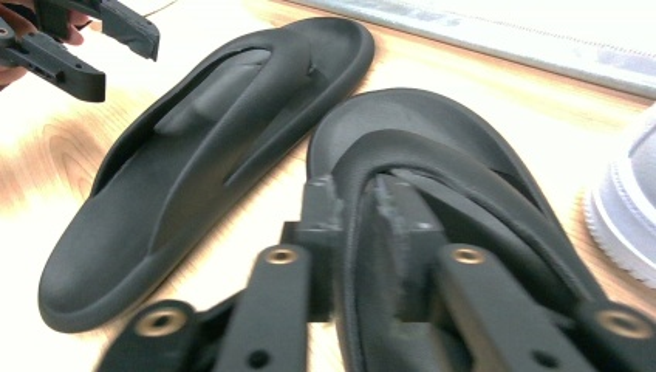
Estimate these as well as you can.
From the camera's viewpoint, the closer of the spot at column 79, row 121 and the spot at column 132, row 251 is the spot at column 132, row 251.
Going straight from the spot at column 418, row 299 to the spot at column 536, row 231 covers 65mm.
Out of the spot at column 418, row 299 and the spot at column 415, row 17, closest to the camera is the spot at column 418, row 299.
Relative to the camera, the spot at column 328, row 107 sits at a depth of 230mm.
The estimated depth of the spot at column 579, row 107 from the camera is 193mm.
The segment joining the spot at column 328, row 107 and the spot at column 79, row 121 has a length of 270mm.
